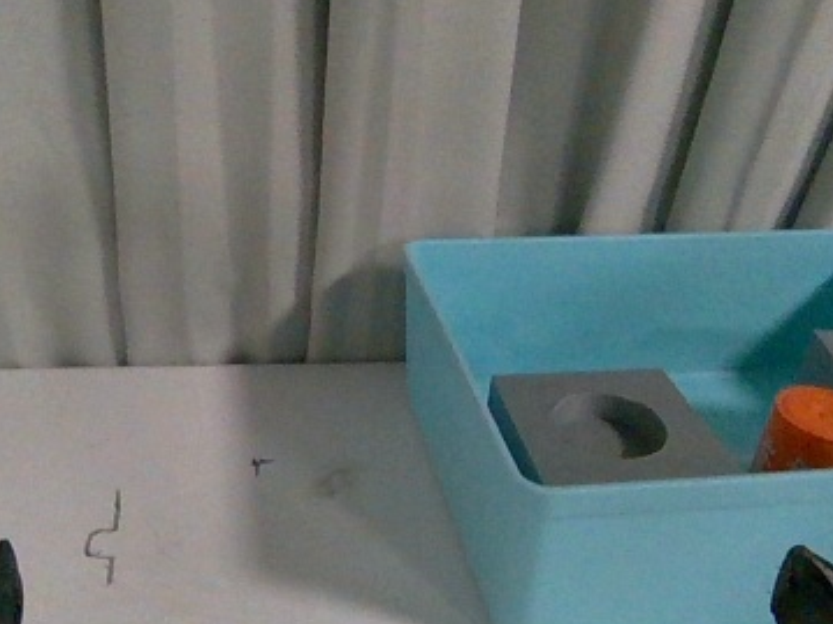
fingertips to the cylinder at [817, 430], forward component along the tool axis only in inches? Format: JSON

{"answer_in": 10.7}

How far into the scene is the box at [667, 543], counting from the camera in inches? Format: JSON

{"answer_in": 14.7}

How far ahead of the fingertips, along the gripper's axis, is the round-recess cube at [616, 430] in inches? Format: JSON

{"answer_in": 11.5}

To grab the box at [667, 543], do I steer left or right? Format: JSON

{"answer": "right"}

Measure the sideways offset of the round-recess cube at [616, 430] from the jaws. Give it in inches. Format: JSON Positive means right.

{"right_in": 5.8}

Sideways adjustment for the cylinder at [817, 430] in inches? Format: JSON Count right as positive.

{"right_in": 9.1}

